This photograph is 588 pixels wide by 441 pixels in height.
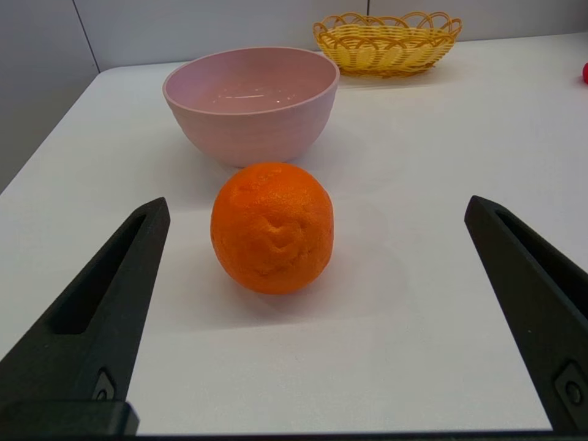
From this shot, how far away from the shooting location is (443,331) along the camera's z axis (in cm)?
22.5

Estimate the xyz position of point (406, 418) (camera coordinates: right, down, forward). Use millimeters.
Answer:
(55, 96, 190)

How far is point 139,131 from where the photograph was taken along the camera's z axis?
1.420ft

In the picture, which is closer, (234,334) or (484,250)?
(484,250)

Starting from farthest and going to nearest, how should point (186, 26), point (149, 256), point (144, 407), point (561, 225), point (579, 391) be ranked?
1. point (186, 26)
2. point (561, 225)
3. point (144, 407)
4. point (149, 256)
5. point (579, 391)

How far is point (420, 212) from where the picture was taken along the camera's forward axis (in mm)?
305

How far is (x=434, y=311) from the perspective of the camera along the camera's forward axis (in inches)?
9.28

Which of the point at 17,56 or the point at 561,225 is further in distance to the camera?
the point at 17,56

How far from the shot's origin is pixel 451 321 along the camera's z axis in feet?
0.75

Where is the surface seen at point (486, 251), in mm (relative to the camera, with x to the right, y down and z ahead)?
(54, 9, 110)

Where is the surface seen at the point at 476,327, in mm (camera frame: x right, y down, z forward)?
(105, 62, 225)

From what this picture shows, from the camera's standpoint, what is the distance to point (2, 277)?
27.8cm

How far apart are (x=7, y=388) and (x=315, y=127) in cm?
28.8

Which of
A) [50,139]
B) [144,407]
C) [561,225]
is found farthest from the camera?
[50,139]

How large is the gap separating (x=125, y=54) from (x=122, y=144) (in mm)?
248

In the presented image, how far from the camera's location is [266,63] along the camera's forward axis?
0.40 metres

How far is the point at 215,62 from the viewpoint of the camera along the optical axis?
38.8 cm

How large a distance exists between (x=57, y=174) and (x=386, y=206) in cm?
30.9

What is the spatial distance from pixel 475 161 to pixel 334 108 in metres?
0.17

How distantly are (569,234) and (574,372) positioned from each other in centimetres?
24.8

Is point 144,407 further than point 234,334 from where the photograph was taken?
No

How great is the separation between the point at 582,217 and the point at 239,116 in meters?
0.26

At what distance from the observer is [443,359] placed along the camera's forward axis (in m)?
0.21
